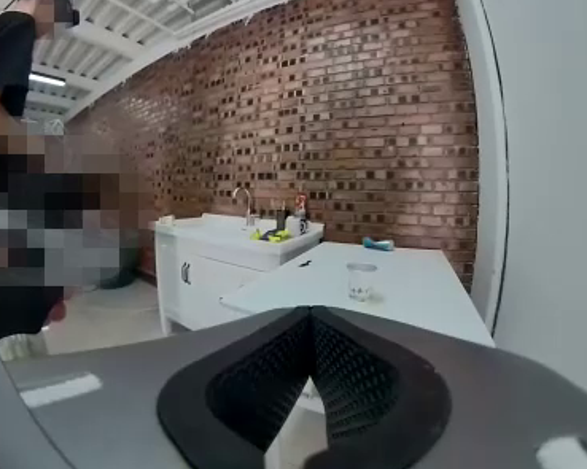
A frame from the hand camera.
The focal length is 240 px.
**Question:** Point to the cup, then give the depth in meters.
**Answer:** column 360, row 285, 0.55 m

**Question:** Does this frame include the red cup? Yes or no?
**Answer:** no

